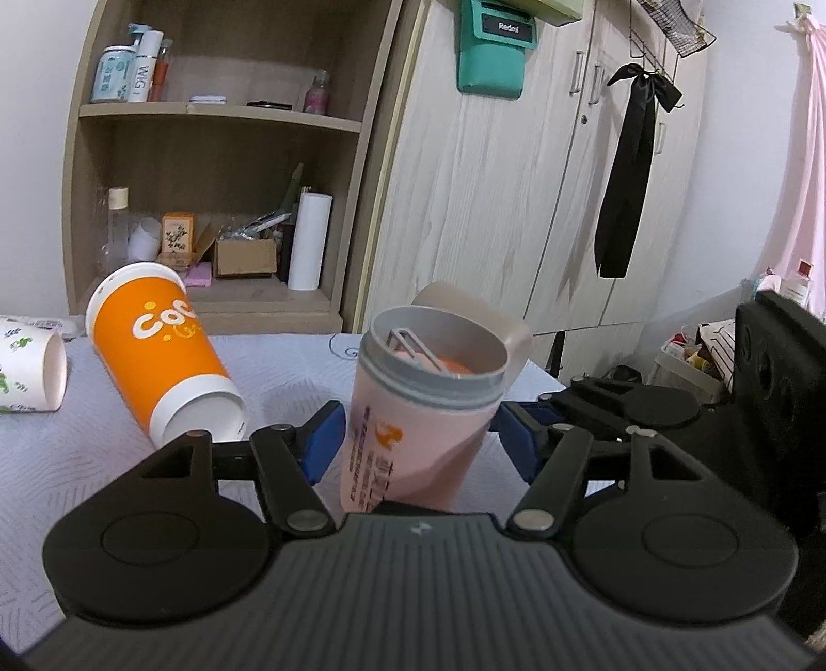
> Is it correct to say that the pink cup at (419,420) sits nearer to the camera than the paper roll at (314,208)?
Yes.
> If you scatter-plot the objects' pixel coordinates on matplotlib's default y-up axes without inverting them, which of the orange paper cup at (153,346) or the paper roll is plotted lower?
The paper roll.
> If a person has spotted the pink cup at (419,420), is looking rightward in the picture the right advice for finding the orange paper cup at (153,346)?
No.
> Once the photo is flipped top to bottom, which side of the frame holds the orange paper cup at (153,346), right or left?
Left.
